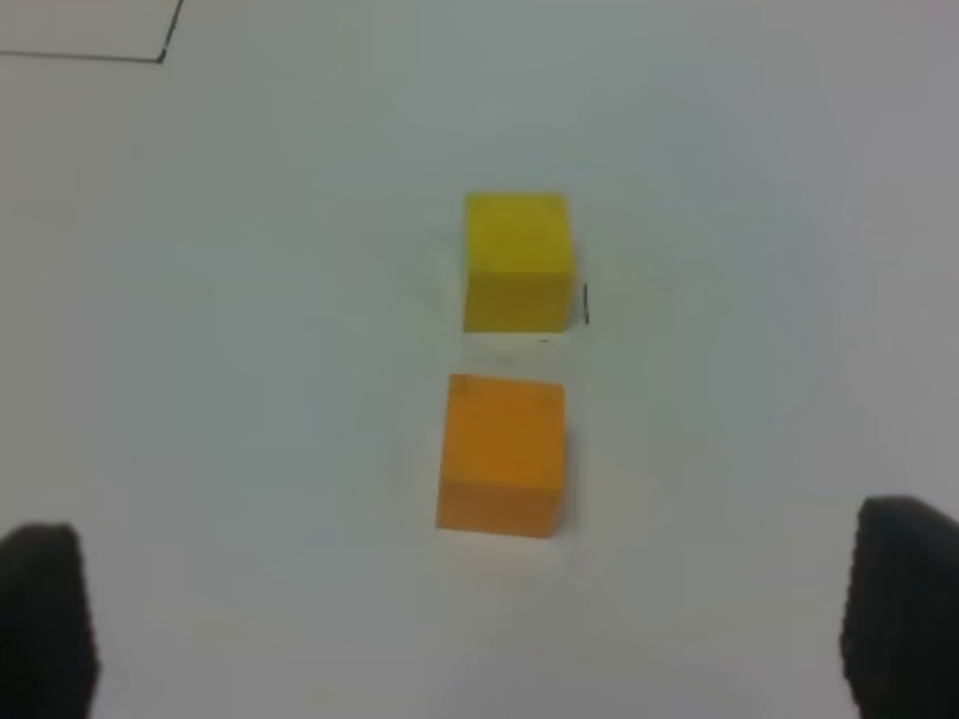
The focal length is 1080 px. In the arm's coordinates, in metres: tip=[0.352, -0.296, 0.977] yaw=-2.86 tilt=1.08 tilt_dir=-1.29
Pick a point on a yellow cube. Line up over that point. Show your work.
Yellow cube: pixel (518, 261)
Where the gripper would land: below the image
Error right in the image: about 0.034 m
Error up in the image: about 0.213 m
Image right, in the arm's axes = (cos(yaw), sin(yaw)) = (cos(-2.86), sin(-2.86)) = (-0.961, -0.278)
Image up, in the arm's axes = (-sin(yaw), cos(yaw)) = (0.278, -0.961)
Move = error right * image right + error up * image up = 0.034 * (-0.961, -0.278) + 0.213 * (0.278, -0.961) = (0.027, -0.214) m
New position = tip + move = (0.352, -0.296) + (0.027, -0.214) = (0.379, -0.510) m
Length of the move = sqrt(0.027^2 + (-0.214)^2) = 0.216 m
Lined up before moving (within 0.02 m)? 0.216 >= 0.02, so no
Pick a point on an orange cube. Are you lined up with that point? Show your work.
Orange cube: pixel (500, 455)
Where the gripper would land: below the image
Error right in the image: about 0.022 m
Error up in the image: about 0.132 m
Image right, in the arm's axes = (cos(yaw), sin(yaw)) = (cos(-2.86), sin(-2.86)) = (-0.961, -0.278)
Image up, in the arm's axes = (-sin(yaw), cos(yaw)) = (0.278, -0.961)
Move = error right * image right + error up * image up = 0.022 * (-0.961, -0.278) + 0.132 * (0.278, -0.961) = (0.016, -0.133) m
New position = tip + move = (0.352, -0.296) + (0.016, -0.133) = (0.368, -0.429) m
Length of the move = sqrt(0.016^2 + (-0.133)^2) = 0.134 m
Lined up (within 0.02 m)? 0.134 >= 0.02, so no
